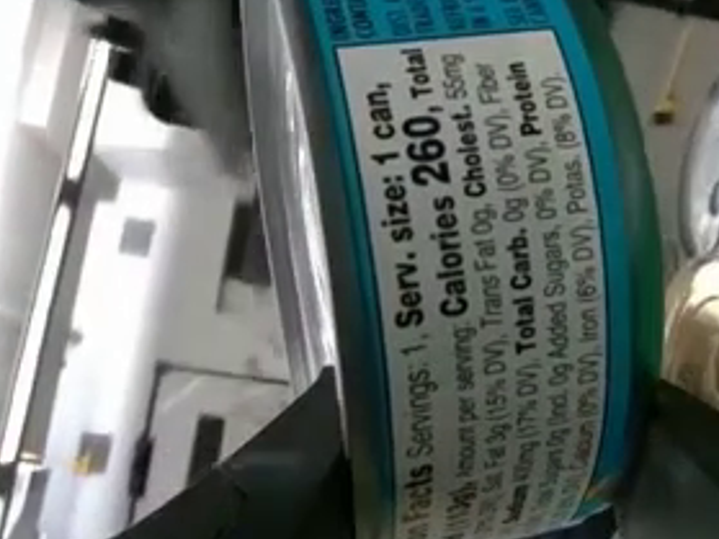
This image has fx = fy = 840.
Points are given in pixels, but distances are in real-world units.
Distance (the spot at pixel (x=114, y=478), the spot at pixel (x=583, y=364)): 378 centimeters
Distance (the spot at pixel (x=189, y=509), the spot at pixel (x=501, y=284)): 3 centimeters
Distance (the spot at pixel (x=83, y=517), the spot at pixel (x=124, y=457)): 30 centimeters
